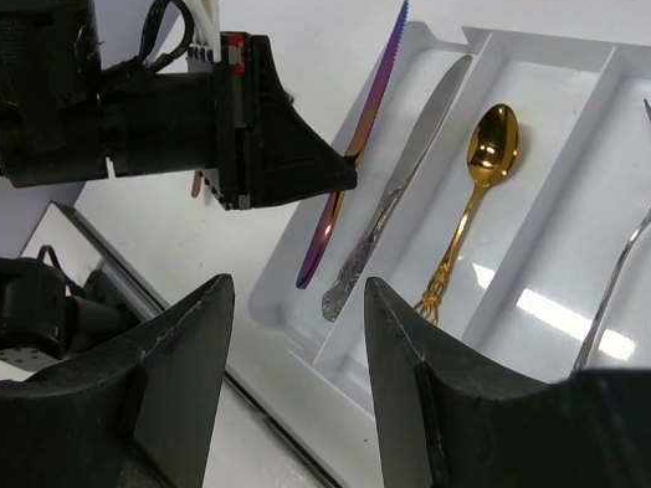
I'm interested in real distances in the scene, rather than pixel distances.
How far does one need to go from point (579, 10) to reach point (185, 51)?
27.0 centimetres

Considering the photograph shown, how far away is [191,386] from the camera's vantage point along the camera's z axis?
0.338 feet

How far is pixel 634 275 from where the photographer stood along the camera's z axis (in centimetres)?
27.0

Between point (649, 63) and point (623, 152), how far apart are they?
5.3 cm

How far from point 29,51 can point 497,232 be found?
0.902ft

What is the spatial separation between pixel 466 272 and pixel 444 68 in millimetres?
168

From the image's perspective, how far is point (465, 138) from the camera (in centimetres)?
35.2

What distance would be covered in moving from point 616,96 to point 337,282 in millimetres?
225

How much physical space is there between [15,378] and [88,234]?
0.20 m

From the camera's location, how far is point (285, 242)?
38.5 cm

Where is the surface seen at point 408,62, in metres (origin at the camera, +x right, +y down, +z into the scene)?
(0.068, -0.150, 0.397)

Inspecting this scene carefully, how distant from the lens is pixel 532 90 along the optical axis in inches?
13.20

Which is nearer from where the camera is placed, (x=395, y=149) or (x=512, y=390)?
(x=512, y=390)

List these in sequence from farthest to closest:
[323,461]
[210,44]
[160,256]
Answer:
[160,256]
[323,461]
[210,44]

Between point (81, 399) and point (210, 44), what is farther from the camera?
point (210, 44)

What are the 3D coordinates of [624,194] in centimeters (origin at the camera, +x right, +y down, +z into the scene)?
(17.4, -2.9, 28.4)

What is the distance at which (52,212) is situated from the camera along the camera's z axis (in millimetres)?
689

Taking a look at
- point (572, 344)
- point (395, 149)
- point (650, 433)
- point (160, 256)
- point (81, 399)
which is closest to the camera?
point (650, 433)

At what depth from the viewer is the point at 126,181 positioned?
24.13 inches

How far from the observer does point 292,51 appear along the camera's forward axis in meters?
0.50

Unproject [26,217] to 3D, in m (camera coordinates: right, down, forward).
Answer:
(-0.433, -0.038, 0.691)

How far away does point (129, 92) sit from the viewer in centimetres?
24.7

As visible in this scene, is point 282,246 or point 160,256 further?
point 160,256
